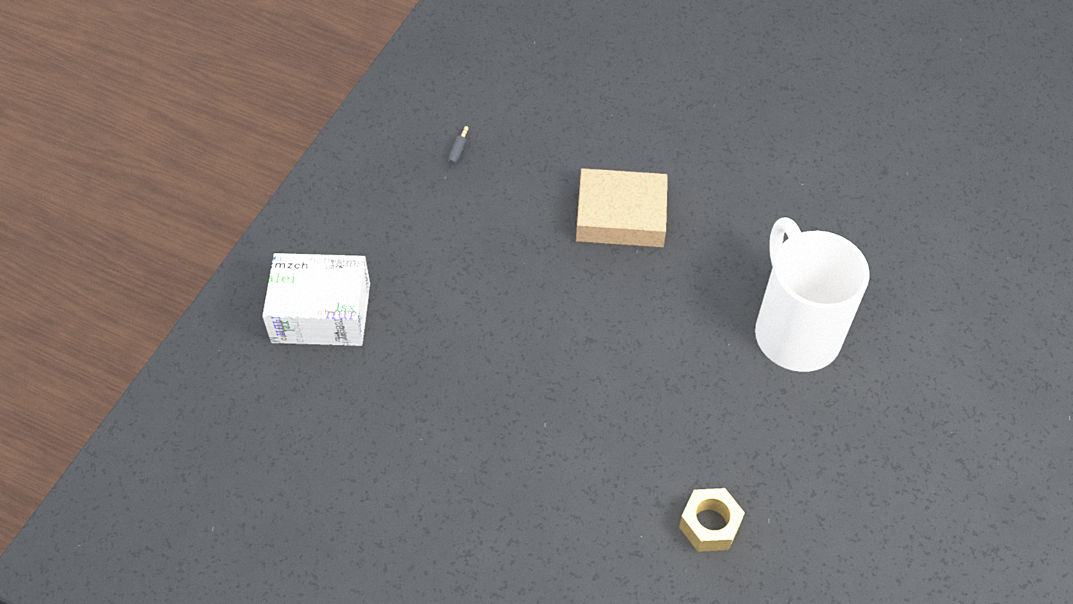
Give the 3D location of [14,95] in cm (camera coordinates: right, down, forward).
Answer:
(-89.7, -35.5, 213.0)

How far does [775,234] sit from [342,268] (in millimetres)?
340

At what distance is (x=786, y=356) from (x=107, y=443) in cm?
51.8

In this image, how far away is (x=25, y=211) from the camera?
1.99 metres

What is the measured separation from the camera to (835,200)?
1.06 meters

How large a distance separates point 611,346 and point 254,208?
1160 mm

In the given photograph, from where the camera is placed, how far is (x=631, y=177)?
104.2 cm

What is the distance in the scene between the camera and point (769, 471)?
921mm

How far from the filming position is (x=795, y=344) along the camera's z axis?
93.9 centimetres

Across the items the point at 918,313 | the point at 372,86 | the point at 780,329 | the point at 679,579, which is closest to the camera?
the point at 679,579

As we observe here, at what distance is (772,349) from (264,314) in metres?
0.39

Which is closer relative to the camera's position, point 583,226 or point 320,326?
point 320,326

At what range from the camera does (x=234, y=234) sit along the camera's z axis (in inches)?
77.68

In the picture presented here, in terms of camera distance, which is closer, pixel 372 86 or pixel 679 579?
pixel 679 579

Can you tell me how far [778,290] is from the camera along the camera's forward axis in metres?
0.91

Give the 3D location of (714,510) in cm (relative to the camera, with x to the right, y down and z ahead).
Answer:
(13.0, 15.1, 90.2)

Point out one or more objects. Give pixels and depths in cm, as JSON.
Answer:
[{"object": "plug", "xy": [457, 147], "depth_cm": 107.7}, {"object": "mug", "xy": [815, 280], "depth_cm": 97.5}]

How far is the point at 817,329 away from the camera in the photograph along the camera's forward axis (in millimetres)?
917
